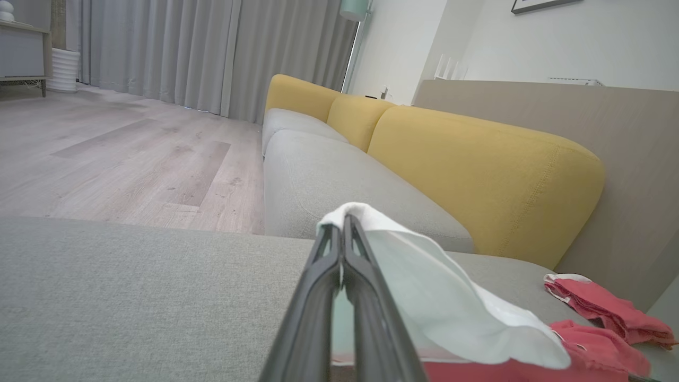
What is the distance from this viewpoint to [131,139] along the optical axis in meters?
1.587

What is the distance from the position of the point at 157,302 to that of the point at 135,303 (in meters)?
0.016

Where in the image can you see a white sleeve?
(424, 287)

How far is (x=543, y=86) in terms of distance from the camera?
992mm

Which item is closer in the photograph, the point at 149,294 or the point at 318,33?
the point at 149,294

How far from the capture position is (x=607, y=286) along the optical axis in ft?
2.352

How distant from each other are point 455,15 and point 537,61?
69.2 cm

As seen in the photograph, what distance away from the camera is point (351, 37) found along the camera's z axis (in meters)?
3.304

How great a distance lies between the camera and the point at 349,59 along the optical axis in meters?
3.396

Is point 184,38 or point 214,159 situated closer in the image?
point 214,159

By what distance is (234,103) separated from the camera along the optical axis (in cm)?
322.5

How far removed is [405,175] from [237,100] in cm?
280.2

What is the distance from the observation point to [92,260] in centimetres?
24.5

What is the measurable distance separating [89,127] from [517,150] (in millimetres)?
2290

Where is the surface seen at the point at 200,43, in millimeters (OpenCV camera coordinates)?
(-1586, -1806, 2884)

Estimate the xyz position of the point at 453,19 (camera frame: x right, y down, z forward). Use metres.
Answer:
(0.761, -1.219, 1.690)

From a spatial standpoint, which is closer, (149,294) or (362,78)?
(149,294)

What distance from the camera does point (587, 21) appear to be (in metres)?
1.093
